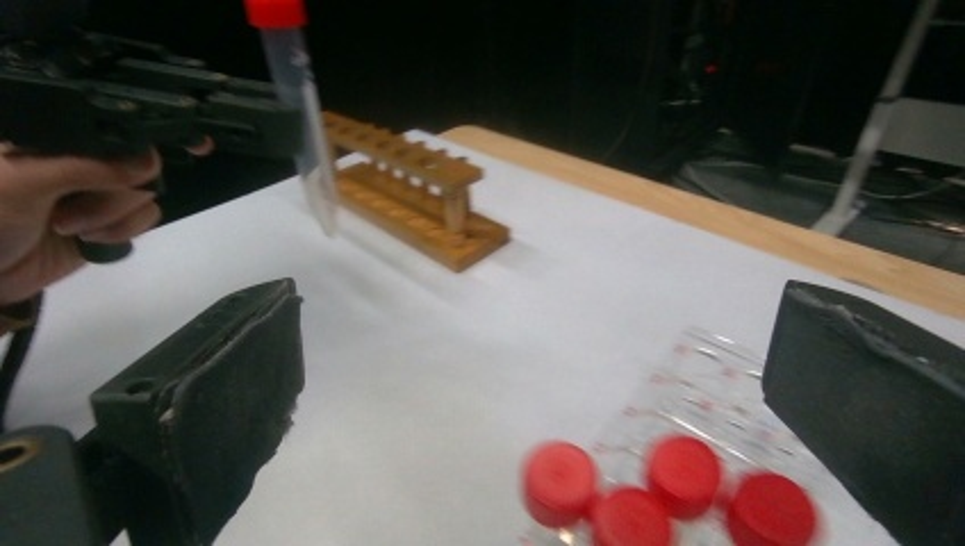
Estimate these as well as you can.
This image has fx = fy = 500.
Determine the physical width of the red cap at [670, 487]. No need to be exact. 2 cm
